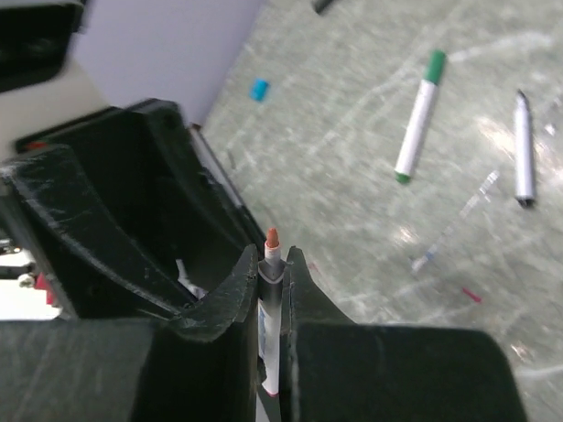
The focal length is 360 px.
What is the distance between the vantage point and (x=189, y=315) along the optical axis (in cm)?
8.0

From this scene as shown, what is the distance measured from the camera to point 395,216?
330mm

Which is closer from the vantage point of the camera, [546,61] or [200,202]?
[200,202]

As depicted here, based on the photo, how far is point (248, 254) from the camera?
0.441 feet

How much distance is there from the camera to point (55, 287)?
0.14 meters

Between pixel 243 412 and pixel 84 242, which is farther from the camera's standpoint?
pixel 84 242

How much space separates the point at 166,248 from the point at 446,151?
0.24m

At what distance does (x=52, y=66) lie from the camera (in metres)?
0.14

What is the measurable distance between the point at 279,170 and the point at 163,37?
33.0 cm

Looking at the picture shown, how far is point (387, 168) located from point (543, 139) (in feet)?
0.42

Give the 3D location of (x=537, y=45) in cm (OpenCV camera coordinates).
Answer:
(19.4, -12.5, 26.7)

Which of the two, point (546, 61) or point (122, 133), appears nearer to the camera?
point (122, 133)

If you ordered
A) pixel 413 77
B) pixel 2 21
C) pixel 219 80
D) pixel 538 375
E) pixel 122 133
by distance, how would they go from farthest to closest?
pixel 219 80 > pixel 413 77 > pixel 538 375 > pixel 122 133 > pixel 2 21

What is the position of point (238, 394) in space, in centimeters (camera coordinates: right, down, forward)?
(-0.7, 3.1, 6.2)

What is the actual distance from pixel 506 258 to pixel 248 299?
235mm

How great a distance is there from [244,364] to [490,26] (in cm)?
34.8

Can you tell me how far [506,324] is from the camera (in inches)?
9.64

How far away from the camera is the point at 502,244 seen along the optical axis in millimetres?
258

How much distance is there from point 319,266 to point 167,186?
9.72 inches

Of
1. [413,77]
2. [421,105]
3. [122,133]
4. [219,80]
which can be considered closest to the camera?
[122,133]

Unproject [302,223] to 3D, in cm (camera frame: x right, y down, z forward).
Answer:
(2.5, 1.5, 42.4)

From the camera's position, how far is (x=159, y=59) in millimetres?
618

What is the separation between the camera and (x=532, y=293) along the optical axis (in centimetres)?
23.7
